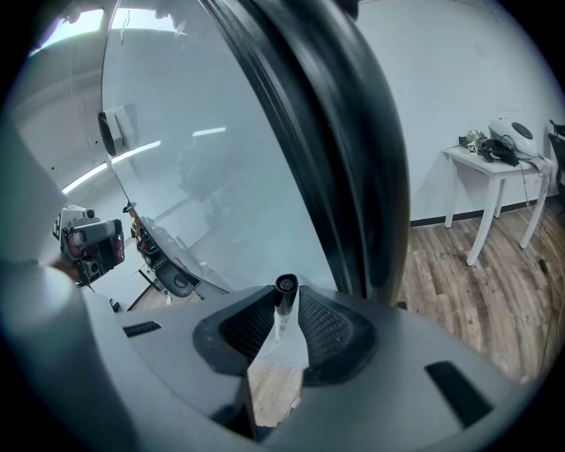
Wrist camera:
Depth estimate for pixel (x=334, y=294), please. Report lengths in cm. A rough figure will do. 8
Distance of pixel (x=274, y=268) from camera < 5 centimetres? nope
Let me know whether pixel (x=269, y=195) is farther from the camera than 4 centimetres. yep
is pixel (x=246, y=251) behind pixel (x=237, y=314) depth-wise yep
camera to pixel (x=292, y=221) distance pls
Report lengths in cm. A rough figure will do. 8
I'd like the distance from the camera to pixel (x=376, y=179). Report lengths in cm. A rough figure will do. 6
